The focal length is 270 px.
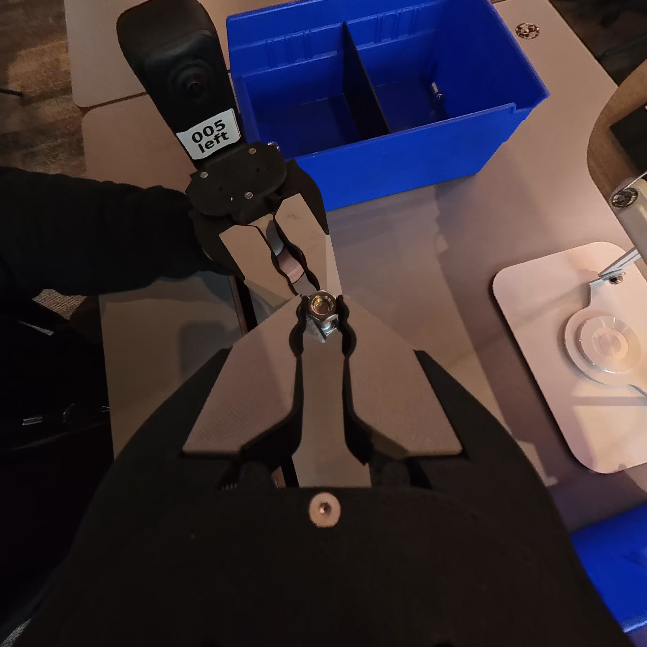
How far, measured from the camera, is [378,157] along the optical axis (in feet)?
0.90

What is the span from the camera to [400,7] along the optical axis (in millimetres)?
328

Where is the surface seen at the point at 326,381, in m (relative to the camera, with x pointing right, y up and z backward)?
(0.004, -0.063, -0.297)

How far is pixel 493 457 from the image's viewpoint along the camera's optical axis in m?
0.06

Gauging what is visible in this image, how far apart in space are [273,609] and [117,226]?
1.133 feet

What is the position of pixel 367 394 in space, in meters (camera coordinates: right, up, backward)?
(0.013, -0.020, -0.078)

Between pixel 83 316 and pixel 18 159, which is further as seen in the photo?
pixel 18 159

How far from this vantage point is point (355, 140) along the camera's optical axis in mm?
379

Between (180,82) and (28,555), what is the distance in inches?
16.97

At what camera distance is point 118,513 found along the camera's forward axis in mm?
52

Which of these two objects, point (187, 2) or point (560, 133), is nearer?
point (187, 2)

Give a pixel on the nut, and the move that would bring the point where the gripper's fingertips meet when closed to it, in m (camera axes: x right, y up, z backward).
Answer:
[320, 305], offset (-0.001, -0.005, 0.001)

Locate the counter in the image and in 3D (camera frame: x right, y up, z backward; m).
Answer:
[402, 252], at (0.098, 0.088, -0.334)

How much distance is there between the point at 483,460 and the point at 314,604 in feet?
0.15

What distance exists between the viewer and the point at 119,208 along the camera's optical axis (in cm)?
27.8

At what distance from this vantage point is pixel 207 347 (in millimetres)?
311

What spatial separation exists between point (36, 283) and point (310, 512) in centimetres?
40.5

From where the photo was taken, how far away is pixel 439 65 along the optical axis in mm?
377
